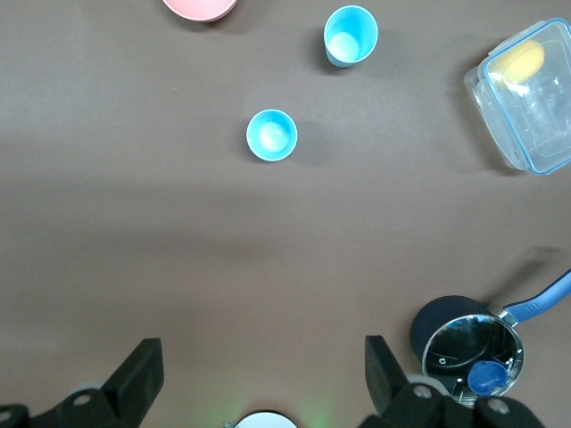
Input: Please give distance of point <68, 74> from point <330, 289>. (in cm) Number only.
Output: 60.4
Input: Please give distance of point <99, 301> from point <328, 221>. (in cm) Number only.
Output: 47.5
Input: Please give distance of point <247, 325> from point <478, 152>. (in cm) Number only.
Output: 53.2
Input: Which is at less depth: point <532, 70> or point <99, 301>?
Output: point <532, 70>
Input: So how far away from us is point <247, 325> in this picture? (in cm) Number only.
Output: 67.5
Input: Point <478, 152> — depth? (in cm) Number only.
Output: 59.8
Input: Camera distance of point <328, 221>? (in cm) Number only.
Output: 63.1
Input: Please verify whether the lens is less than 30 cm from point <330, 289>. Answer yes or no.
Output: No
